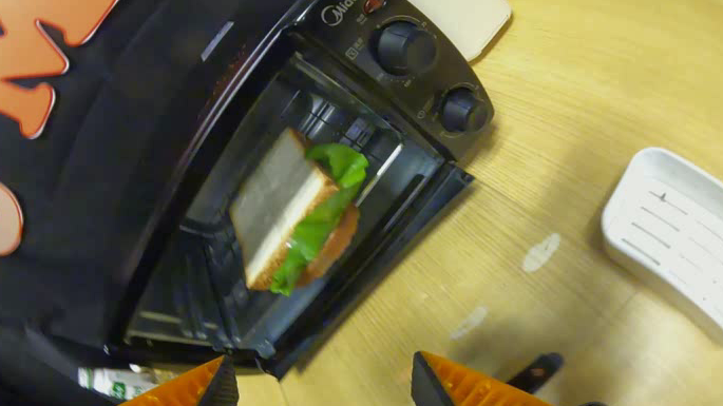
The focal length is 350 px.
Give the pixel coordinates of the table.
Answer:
[633,71]

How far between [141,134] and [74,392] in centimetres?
78.2

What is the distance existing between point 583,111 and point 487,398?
258 millimetres

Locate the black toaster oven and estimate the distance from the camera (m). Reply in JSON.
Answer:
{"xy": [370, 39], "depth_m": 0.170}

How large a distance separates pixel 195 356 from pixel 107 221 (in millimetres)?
546

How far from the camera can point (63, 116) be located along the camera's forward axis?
414mm

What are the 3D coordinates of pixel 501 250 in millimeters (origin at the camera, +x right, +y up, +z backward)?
(109, -40, -249)

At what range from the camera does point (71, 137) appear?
1.453 ft

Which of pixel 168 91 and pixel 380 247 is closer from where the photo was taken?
pixel 380 247

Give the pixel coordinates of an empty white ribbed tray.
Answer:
(696, 244)

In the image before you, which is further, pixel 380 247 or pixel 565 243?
pixel 380 247

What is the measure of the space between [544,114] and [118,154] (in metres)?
0.65

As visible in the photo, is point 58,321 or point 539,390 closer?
point 539,390

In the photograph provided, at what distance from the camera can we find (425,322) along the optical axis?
0.872 feet

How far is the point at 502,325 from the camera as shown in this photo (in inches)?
8.87

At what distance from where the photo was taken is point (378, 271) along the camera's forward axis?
278mm

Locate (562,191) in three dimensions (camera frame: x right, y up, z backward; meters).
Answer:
(0.154, 0.012, -0.232)

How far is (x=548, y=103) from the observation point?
0.852 ft

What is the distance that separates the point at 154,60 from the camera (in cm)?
45.6

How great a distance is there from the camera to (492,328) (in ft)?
0.75
